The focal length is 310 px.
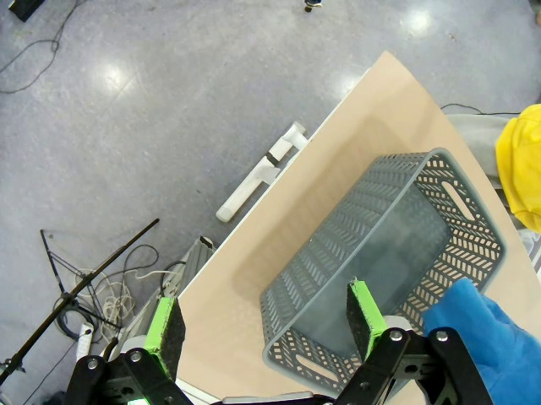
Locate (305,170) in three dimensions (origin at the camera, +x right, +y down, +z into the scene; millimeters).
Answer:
(46, -46, 398)

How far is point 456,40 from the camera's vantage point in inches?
51.51

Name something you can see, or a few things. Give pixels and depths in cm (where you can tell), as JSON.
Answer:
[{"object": "basket", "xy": [473, 194], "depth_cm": 30.6}, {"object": "blue shirt", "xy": [491, 338]}]

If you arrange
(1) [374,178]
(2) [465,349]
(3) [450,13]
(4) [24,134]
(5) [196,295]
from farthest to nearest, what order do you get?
(3) [450,13] > (4) [24,134] > (5) [196,295] > (1) [374,178] > (2) [465,349]

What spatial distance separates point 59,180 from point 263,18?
113.5 cm

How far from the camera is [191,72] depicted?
1.15 metres

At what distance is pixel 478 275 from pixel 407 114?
259mm

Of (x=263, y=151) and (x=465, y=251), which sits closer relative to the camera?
(x=465, y=251)

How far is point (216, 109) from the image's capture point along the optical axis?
1190mm

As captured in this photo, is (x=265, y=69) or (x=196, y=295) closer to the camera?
(x=196, y=295)

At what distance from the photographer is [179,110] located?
3.827ft

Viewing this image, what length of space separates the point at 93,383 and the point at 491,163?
2.796 ft

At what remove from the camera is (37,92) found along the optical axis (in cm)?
102.3

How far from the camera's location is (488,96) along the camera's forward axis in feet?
4.59

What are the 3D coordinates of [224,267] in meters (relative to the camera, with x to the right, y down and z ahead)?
(-0.062, 0.084, 0.403)

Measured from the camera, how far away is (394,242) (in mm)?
433

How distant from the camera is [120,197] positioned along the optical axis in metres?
1.19

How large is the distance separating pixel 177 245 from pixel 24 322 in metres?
1.09
